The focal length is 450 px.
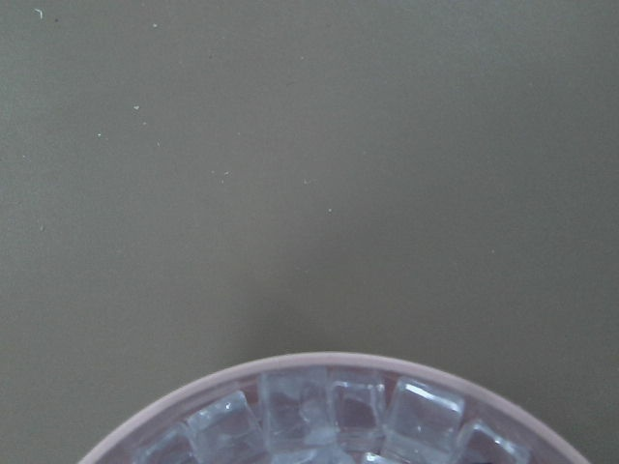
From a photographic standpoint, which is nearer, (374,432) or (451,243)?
(374,432)

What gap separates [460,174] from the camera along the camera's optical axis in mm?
236

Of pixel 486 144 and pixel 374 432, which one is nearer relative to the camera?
pixel 374 432

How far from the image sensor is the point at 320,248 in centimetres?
23.3

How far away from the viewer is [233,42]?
9.91 inches

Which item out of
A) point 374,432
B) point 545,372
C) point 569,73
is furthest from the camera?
point 569,73

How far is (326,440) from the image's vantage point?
5.98 inches

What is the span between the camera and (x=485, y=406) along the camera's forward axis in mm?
131

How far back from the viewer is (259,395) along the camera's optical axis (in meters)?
0.144

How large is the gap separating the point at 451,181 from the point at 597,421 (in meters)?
0.136

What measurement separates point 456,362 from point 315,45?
18.3 centimetres

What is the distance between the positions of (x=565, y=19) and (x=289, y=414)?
251 mm

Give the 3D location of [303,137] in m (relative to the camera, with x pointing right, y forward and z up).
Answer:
(-0.004, 0.242, 0.052)

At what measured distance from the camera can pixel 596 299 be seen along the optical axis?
0.224 meters

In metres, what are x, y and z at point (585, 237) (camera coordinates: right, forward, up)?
(0.140, 0.229, -0.001)

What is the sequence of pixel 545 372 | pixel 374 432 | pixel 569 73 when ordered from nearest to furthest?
pixel 374 432, pixel 545 372, pixel 569 73

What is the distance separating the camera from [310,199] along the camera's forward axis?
0.237 metres

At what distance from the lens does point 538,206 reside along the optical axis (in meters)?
0.232

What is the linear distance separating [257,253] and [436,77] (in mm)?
136

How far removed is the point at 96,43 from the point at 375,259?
198mm

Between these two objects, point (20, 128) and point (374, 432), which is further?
point (20, 128)

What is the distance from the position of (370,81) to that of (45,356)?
22.3 cm

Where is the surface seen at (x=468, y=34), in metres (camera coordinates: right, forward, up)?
(0.087, 0.248, 0.110)
